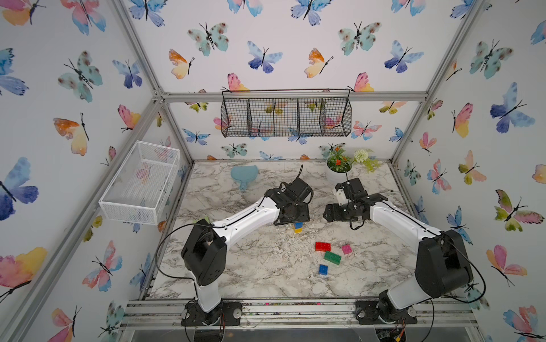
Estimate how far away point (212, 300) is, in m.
0.615
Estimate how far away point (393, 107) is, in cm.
102.0
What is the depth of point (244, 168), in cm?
119.8
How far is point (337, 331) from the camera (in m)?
0.727
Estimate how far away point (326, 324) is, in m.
0.740
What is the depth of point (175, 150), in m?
0.784
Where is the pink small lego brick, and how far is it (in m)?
(347, 249), 0.886 m
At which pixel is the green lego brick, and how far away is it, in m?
(334, 258), 0.864 m
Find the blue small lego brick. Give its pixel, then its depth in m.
(323, 270), 0.837 m
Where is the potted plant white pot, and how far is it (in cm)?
(338, 165), 101.1 cm
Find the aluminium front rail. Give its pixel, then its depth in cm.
(462, 313), 76.3 cm
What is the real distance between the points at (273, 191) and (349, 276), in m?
0.496
